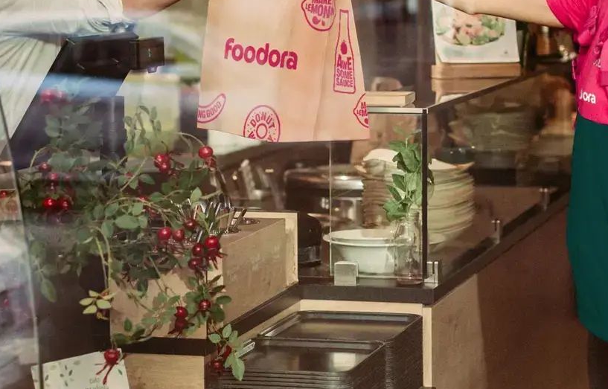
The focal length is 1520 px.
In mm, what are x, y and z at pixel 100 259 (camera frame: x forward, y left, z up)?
(2608, 349, -110)

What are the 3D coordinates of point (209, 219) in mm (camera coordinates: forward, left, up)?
(2697, 167, -43)

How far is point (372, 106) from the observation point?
3278mm

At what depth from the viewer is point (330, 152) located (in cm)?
332

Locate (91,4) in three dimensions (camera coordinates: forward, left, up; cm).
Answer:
(285, 40, 36)

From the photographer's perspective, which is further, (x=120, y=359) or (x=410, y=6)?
(x=410, y=6)

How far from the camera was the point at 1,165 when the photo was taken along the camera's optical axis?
230 cm

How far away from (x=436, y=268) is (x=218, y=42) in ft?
2.84

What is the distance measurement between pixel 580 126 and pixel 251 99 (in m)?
0.61

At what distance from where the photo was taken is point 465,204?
387 cm

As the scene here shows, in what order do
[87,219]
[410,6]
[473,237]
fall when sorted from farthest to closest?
[410,6], [473,237], [87,219]

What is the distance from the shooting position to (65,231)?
2.57 meters

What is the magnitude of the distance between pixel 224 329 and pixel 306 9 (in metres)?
0.60

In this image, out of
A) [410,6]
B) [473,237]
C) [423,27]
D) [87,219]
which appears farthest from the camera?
[410,6]

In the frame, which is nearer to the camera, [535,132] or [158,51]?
[158,51]

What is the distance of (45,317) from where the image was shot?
252cm

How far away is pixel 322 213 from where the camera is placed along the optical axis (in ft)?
11.0

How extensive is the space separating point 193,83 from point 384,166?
12.0 feet

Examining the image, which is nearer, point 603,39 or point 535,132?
point 603,39

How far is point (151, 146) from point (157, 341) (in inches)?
13.7

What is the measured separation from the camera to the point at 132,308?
8.85ft

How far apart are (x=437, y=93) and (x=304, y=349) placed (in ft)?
3.41

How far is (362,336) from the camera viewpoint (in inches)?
119
